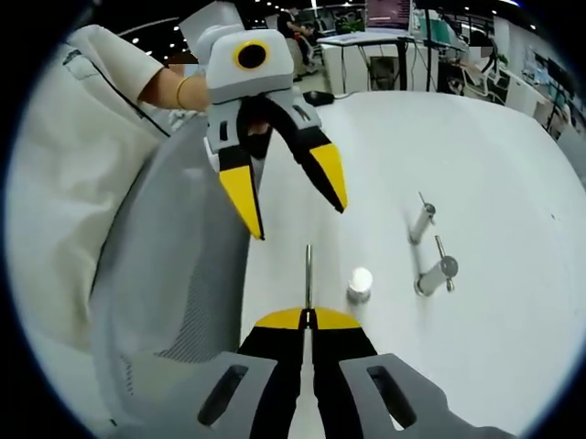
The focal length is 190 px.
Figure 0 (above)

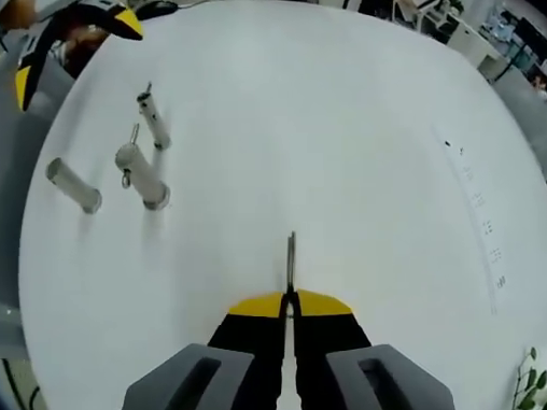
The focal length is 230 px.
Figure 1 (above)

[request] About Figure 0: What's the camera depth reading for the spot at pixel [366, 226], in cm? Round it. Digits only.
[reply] 23
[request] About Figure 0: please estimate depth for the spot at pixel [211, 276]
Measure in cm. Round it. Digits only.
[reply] 24
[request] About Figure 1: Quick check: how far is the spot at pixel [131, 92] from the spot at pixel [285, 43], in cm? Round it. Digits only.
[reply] 25
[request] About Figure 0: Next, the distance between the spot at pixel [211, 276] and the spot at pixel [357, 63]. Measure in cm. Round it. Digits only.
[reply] 207
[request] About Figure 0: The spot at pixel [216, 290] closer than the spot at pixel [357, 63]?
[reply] Yes.
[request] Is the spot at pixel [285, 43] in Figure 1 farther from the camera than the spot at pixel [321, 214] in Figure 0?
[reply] Yes.
